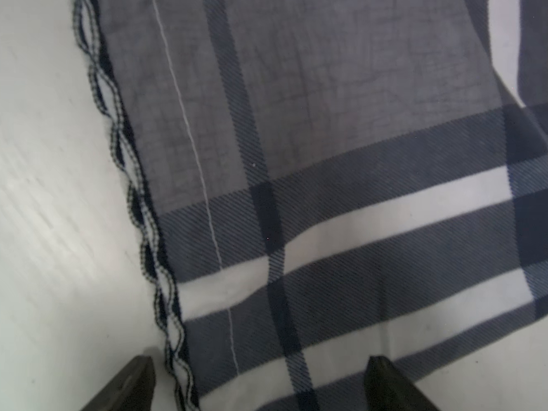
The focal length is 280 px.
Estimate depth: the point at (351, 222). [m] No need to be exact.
0.11m

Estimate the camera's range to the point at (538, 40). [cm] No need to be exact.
14cm

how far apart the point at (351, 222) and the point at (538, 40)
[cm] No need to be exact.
12cm

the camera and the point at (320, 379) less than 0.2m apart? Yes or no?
yes

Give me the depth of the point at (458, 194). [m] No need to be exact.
0.13m

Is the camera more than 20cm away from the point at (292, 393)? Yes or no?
no

